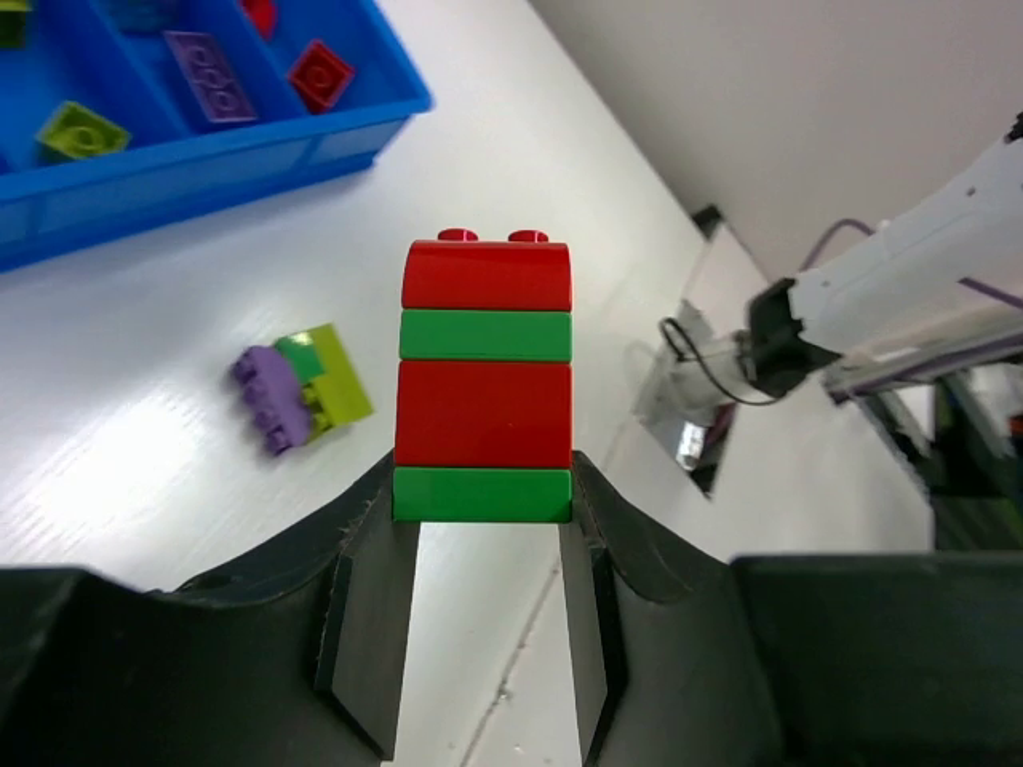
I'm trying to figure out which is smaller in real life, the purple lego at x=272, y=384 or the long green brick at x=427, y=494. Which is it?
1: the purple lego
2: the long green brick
2
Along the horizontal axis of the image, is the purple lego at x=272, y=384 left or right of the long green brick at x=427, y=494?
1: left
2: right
1
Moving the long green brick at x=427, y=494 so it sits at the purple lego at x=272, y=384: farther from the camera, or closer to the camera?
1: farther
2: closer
1
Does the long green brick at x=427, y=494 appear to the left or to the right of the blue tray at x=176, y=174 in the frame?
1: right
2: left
1
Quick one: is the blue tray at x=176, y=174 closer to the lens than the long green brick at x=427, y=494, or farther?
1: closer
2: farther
2
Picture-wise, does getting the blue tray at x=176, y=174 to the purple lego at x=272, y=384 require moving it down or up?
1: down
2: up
1
